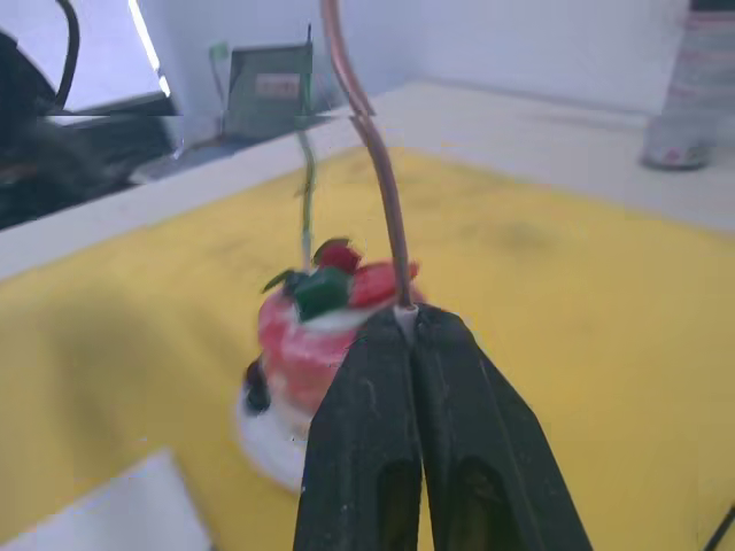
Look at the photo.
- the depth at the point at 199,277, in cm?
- 38.3 centimeters
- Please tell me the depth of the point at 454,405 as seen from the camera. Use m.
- 0.066 meters
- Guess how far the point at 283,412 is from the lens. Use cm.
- 21.8 centimeters
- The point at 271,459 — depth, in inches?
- 8.5 inches
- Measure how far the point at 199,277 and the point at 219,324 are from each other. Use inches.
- 3.1 inches
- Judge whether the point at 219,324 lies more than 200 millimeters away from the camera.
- yes
